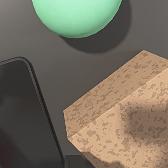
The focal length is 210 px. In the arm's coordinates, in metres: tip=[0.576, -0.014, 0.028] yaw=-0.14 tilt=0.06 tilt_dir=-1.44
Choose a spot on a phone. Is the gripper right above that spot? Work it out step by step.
Phone: at (14, 119)
Where the gripper would land: (24, 123)
Gap right in the image ≈ -0.010 m
Gap up in the image ≈ 0.005 m
Image right, in the arm's axes = (cos(yaw), sin(yaw)) = (cos(-0.14), sin(-0.14)) = (0.990, -0.140)
Image up, in the arm's axes = (-sin(yaw), cos(yaw)) = (0.140, 0.990)
Move = gap right × image right + gap up × image up = -0.010 × (0.990, -0.140) + 0.005 × (0.140, 0.990) = (-0.009, 0.006) m
Target = tip + move = (0.576, -0.014) + (-0.009, 0.006) = (0.567, -0.008) m
Length of the move = √((-0.009)² + 0.006²) = 0.011 m
Lined up (within 0.02 m)? 0.011 < 0.02, so yes
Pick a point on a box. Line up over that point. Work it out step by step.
Box: at (134, 123)
Where the gripper would land: (24, 123)
Gap right in the image ≈ 0.096 m
Gap up in the image ≈ 0.027 m
Image right, in the arm's axes = (cos(yaw), sin(yaw)) = (cos(-0.14), sin(-0.14)) = (0.990, -0.140)
Image up, in the arm's axes = (-sin(yaw), cos(yaw)) = (0.140, 0.990)
Move = gap right × image right + gap up × image up = 0.096 × (0.990, -0.140) + 0.027 × (0.140, 0.990) = (0.099, 0.013) m
Target = tip + move = (0.576, -0.014) + (0.099, 0.013) = (0.675, -0.001) m
Length of the move = √(0.099² + 0.013²) = 0.100 m
Lined up already (within 0.02 m)? 0.100 ≥ 0.02, so no
